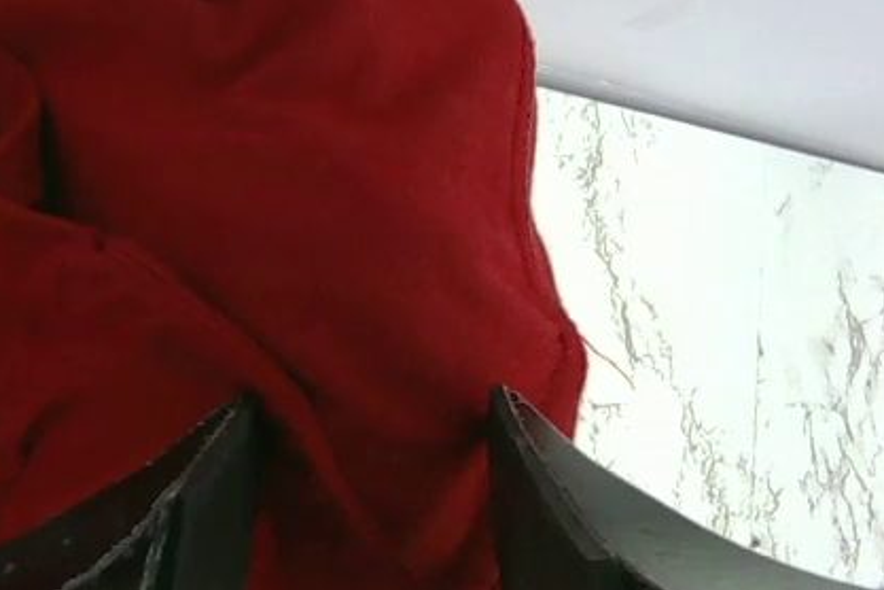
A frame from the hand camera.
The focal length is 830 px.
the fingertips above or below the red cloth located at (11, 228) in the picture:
below
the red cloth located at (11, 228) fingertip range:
7.1 cm
